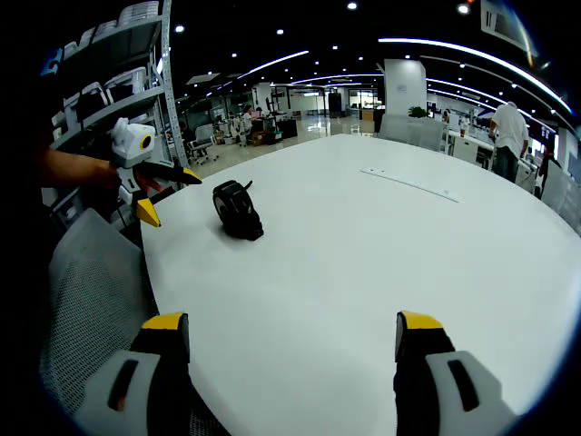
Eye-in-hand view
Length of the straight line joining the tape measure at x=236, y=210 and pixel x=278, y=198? Straight line: 14.4 cm.
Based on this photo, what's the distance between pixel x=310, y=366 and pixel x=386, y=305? I get 10.8 cm.
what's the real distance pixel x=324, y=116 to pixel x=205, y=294 I get 648.2 cm.
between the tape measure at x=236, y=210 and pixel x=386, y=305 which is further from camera The tape measure at x=236, y=210 is deeper.
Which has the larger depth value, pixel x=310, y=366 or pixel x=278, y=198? Probably pixel x=278, y=198.
